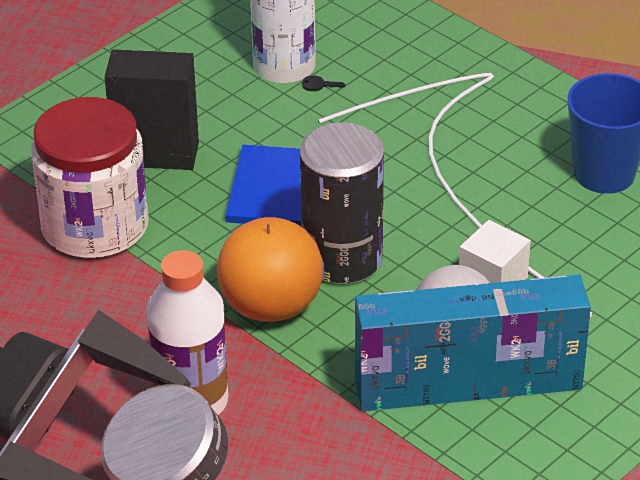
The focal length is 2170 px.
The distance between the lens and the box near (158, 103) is 1.82 meters.
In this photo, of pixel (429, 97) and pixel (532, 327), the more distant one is pixel (429, 97).
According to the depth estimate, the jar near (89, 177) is 1.72 meters from the camera.
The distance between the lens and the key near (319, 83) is 1.95 meters.
